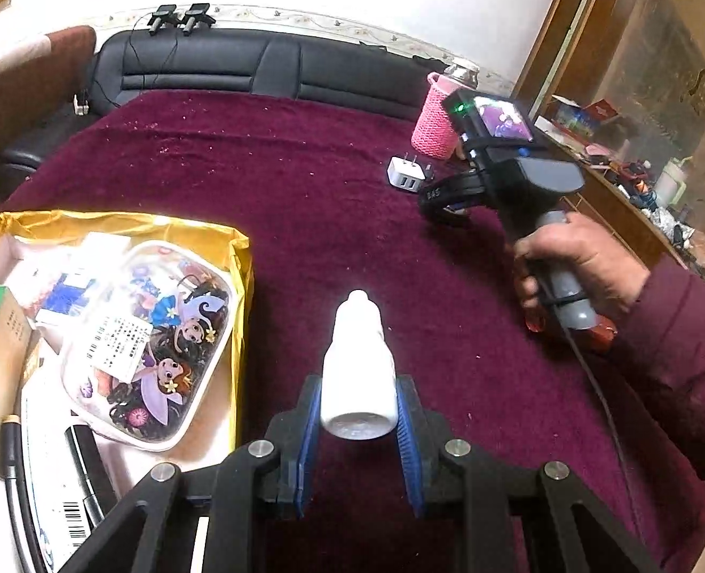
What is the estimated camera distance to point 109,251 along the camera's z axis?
0.159 m

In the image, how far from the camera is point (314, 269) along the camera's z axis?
253 mm

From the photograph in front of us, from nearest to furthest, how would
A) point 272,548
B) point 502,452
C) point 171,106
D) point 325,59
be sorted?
point 272,548 → point 502,452 → point 171,106 → point 325,59

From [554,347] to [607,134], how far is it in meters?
1.360

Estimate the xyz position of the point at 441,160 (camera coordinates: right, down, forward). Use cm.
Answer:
(15.4, -22.2, 53.2)

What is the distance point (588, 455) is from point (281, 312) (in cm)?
26.9

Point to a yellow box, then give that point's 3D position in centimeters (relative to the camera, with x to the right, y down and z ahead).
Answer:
(242, 282), at (-5.9, -0.2, 16.8)

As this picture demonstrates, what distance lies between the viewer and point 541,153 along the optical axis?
0.734 feet

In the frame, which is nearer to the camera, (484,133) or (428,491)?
(428,491)

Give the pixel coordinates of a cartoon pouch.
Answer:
(158, 346)

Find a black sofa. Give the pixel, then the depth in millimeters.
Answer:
(254, 66), 1107 millimeters

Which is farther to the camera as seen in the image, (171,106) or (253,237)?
(171,106)

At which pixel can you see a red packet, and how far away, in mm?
(603, 335), 277 mm

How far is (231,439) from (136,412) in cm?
4.4

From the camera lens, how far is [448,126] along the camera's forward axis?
0.488 metres

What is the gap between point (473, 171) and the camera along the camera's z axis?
0.782ft

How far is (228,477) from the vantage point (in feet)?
0.202

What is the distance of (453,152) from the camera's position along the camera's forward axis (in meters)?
0.538

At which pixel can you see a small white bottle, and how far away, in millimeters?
(358, 357), 110 millimeters

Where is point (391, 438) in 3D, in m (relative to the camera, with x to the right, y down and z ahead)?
(0.022, 0.086, 0.172)

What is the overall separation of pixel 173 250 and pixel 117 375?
0.228 feet

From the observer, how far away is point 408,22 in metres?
1.245
